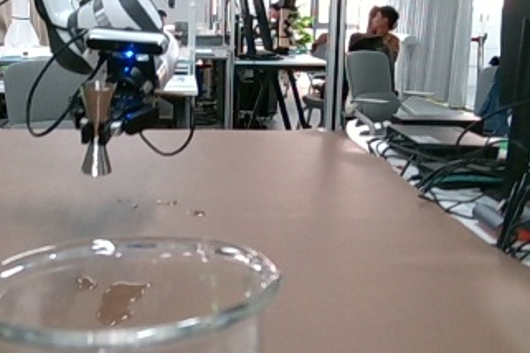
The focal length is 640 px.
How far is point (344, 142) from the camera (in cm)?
161.8
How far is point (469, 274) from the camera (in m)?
0.81
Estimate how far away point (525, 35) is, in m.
1.13
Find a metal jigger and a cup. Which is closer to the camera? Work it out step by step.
Metal jigger: at (96, 93), depth ≈ 88.1 cm
Cup: at (121, 345), depth ≈ 9.4 cm
Depths: 9.4 < 88.1
Closer to the camera: cup
